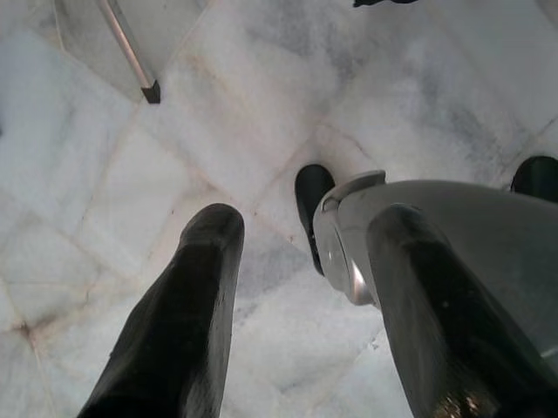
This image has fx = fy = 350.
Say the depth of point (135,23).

58.4 cm

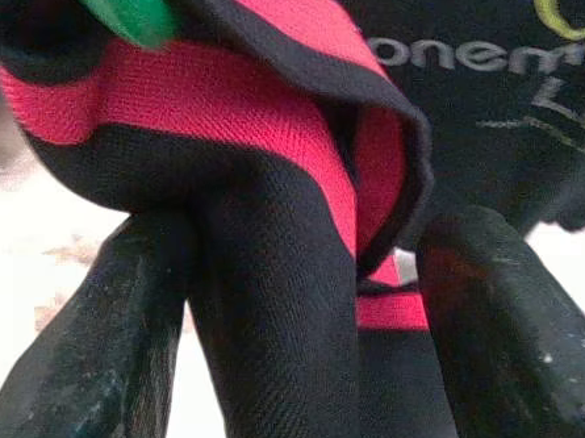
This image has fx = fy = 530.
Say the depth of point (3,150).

104.2 cm

